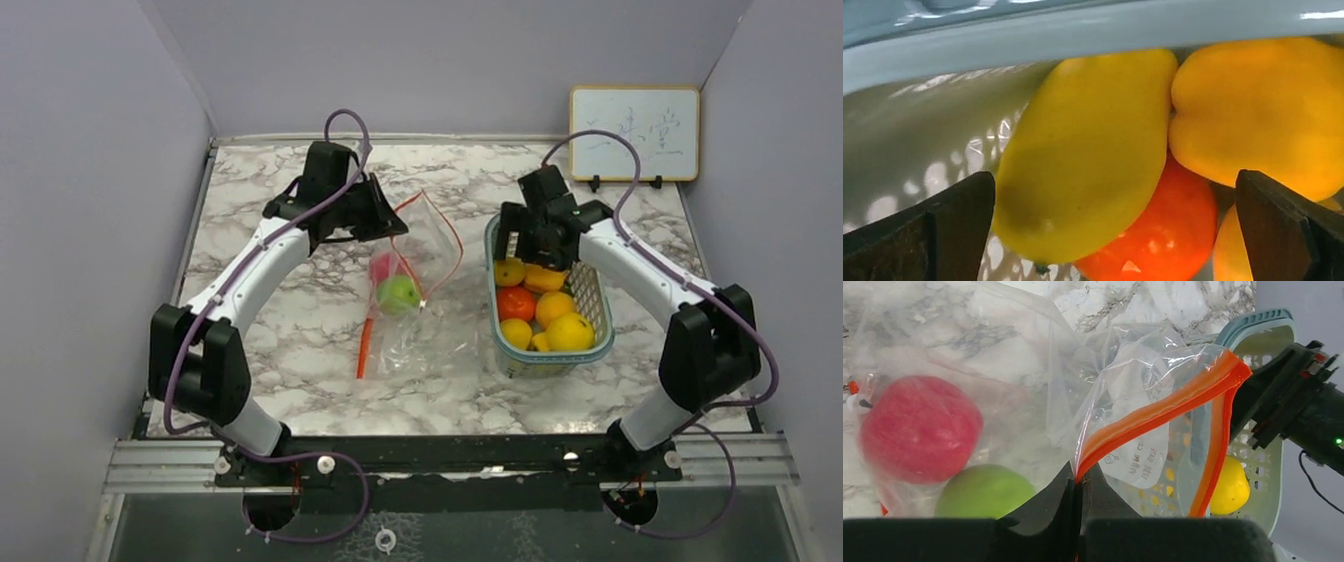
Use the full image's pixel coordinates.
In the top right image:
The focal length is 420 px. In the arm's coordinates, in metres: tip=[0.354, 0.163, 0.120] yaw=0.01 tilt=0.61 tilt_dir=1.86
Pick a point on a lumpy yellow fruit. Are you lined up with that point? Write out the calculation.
Lumpy yellow fruit: at (1276, 115)
Spot straight below the gripper: (1114, 179)
Error right in the picture ≈ 0.057 m
Error up in the picture ≈ 0.018 m
Picture right, in the arm's axes = (cos(yaw), sin(yaw)) = (cos(0.01), sin(0.01)) = (1.000, 0.010)
Picture up, in the arm's axes = (-sin(yaw), cos(yaw)) = (-0.010, 1.000)
Move = error right · picture right + error up · picture up = 0.057 · (1.000, 0.010) + 0.018 · (-0.010, 1.000) = (0.057, 0.019) m
New position = tip + move = (0.354, 0.163) + (0.057, 0.019) = (0.411, 0.182) m
Length of the move = √(0.057² + 0.019²) = 0.060 m
Lined up (within 0.02 m)? 0.060 ≥ 0.02, so no
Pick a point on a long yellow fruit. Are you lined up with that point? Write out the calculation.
Long yellow fruit: at (1084, 152)
Spot straight below the gripper: (1114, 179)
Error right in the picture ≈ -0.010 m
Error up in the picture ≈ 0.010 m
Picture right, in the arm's axes = (cos(yaw), sin(yaw)) = (cos(0.01), sin(0.01)) = (1.000, 0.010)
Picture up, in the arm's axes = (-sin(yaw), cos(yaw)) = (-0.010, 1.000)
Move = error right · picture right + error up · picture up = -0.010 · (1.000, 0.010) + 0.010 · (-0.010, 1.000) = (-0.010, 0.010) m
New position = tip + move = (0.354, 0.163) + (-0.010, 0.010) = (0.344, 0.173) m
Length of the move = √((-0.010)² + 0.010²) = 0.014 m
Lined up (within 0.02 m)? 0.014 < 0.02, so yes
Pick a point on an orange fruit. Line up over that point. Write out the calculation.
Orange fruit: at (1153, 237)
Spot straight below the gripper: (1114, 179)
Error right in the picture ≈ 0.012 m
Error up in the picture ≈ -0.036 m
Picture right, in the arm's axes = (cos(yaw), sin(yaw)) = (cos(0.01), sin(0.01)) = (1.000, 0.010)
Picture up, in the arm's axes = (-sin(yaw), cos(yaw)) = (-0.010, 1.000)
Move = error right · picture right + error up · picture up = 0.012 · (1.000, 0.010) + (-0.036) · (-0.010, 1.000) = (0.012, -0.036) m
New position = tip + move = (0.354, 0.163) + (0.012, -0.036) = (0.366, 0.127) m
Length of the move = √(0.012² + (-0.036)²) = 0.038 m
Lined up before moving (within 0.02 m)? 0.038 ≥ 0.02, so no
